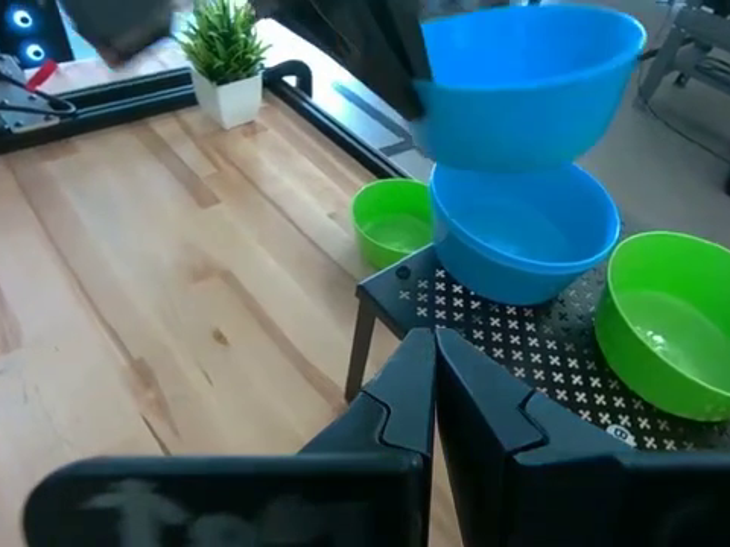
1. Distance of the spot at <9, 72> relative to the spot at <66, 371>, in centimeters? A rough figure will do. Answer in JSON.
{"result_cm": 44}
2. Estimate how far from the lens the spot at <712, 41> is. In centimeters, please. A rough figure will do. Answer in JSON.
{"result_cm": 229}
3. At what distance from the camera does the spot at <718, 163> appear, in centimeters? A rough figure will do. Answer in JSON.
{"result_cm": 239}
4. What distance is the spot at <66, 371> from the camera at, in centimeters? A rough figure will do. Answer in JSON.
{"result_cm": 42}
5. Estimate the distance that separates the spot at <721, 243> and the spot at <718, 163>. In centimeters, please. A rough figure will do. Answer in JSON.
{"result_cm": 68}
